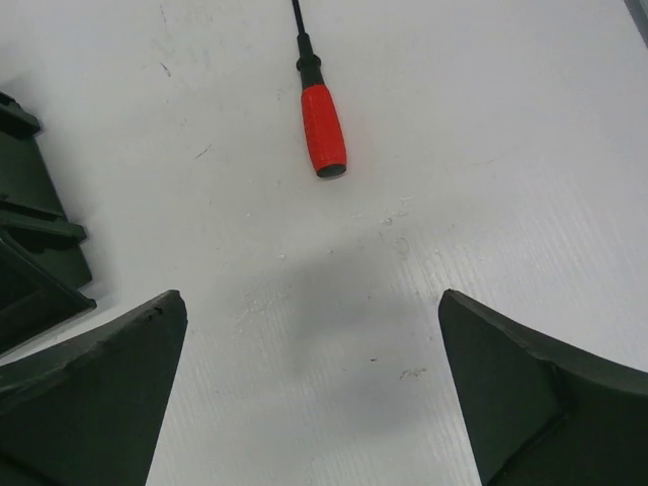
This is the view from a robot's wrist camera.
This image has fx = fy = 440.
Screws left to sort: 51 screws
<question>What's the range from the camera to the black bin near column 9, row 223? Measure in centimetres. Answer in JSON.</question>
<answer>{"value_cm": 22.9}</answer>
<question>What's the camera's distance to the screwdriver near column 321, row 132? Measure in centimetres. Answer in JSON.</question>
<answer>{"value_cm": 26.3}</answer>
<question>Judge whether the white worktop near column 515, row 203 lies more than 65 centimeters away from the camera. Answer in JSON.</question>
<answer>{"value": false}</answer>
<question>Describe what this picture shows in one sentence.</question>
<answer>A screwdriver with a red and black handle lies on a scuffed white surface, with dark gripper fingers at the lower corners and a dark plastic object at the left edge.</answer>
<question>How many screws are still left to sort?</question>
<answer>There are 51 screws left to sort.</answer>
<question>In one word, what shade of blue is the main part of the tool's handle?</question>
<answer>Red</answer>
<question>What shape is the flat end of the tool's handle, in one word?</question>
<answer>Round</answer>
